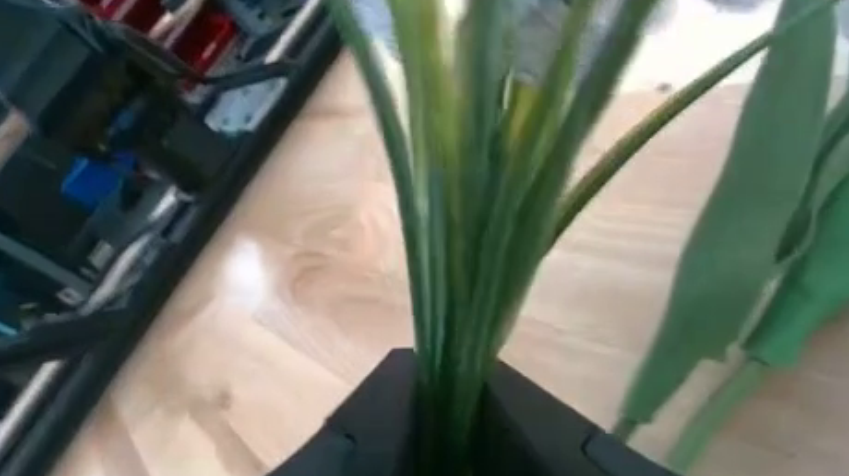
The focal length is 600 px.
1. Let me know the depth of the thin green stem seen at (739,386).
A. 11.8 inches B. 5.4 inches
B
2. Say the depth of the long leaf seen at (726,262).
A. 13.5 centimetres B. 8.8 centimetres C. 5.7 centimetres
A
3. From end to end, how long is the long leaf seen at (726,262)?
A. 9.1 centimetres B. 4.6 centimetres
A
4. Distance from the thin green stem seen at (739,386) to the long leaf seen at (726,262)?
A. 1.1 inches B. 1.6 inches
A
